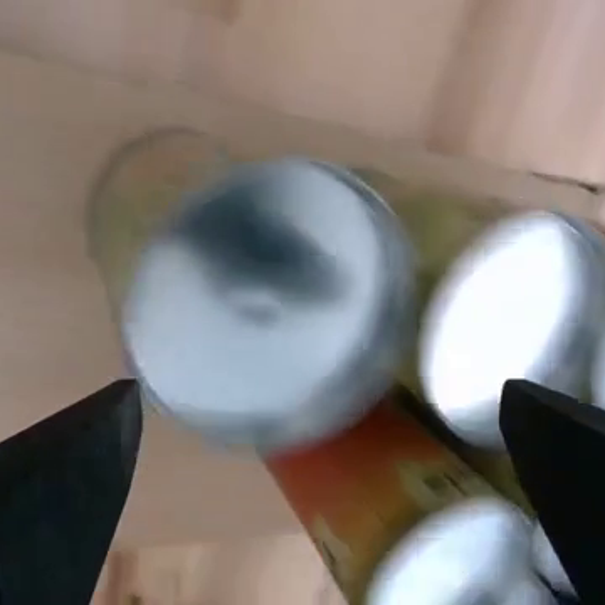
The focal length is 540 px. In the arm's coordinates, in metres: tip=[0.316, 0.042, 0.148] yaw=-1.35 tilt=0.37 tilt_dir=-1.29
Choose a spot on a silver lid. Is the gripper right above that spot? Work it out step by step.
Silver lid: at (266, 313)
Going straight down, the gripper lands at: (290, 355)
Offset right in the image ≈ -0.007 m
Offset up in the image ≈ 0.012 m
Image right, in the arm's axes = (cos(yaw), sin(yaw)) = (cos(-1.35), sin(-1.35)) = (0.219, -0.976)
Image up, in the arm's axes = (-sin(yaw), cos(yaw)) = (0.976, 0.219)
Move = offset right · image right + offset up · image up = -0.007 · (0.219, -0.976) + 0.012 · (0.976, 0.219) = (0.010, 0.009) m
Target = tip + move = (0.316, 0.042) + (0.010, 0.009) = (0.326, 0.051) m
Length of the move = √(0.010² + 0.009²) = 0.013 m
Lined up (within 0.02 m)? 0.013 < 0.02, so yes
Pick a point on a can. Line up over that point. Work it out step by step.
Can: at (523, 296)
Going straight down, the gripper lands at: (290, 355)
Offset right in the image ≈ 0.072 m
Offset up in the image ≈ 0.005 m
Image right, in the arm's axes = (cos(yaw), sin(yaw)) = (cos(-1.35), sin(-1.35)) = (0.219, -0.976)
Image up, in the arm's axes = (-sin(yaw), cos(yaw)) = (0.976, 0.219)
Move = offset right · image right + offset up · image up = 0.072 · (0.219, -0.976) + 0.005 · (0.976, 0.219) = (0.021, -0.069) m
Target = tip + move = (0.316, 0.042) + (0.021, -0.069) = (0.337, -0.027) m
Length of the move = √(0.021² + (-0.069)²) = 0.072 m
Lined up already (within 0.02 m)? 0.072 ≥ 0.02, so no
